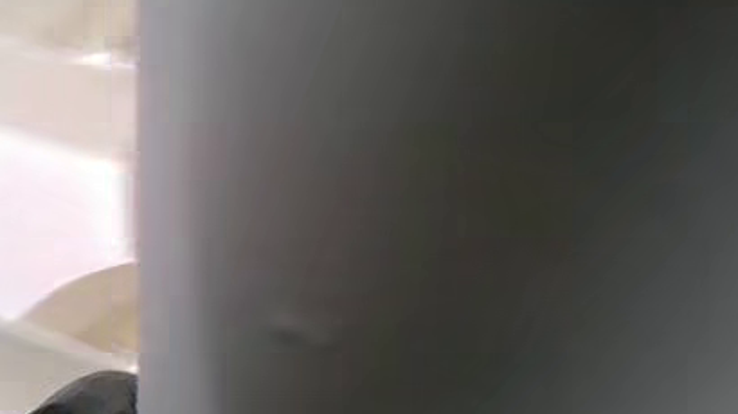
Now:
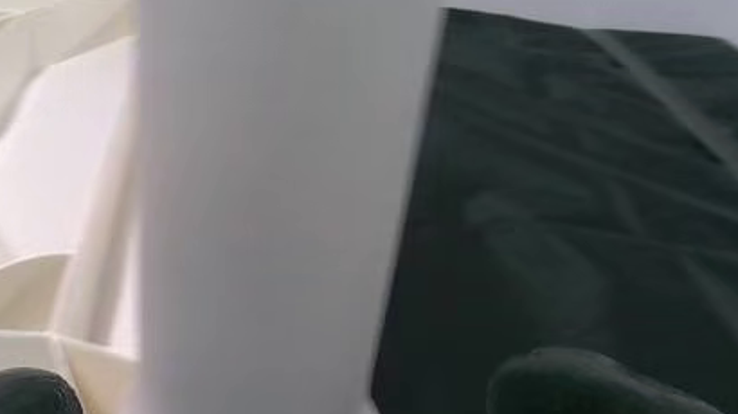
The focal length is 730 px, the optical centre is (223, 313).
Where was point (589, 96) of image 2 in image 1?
out of view
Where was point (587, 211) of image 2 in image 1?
out of view
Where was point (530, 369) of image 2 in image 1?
on the gripper
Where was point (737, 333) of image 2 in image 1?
out of view
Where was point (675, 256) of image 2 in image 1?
out of view
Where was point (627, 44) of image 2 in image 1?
out of view
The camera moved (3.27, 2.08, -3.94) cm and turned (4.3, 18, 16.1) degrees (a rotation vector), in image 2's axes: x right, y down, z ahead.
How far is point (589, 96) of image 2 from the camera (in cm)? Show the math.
Match in image 1: out of view, so can't triangulate
Estimated depth ≈ 49.0 cm
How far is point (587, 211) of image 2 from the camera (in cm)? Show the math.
Match in image 1: out of view, so can't triangulate
Estimated depth ≈ 35.4 cm
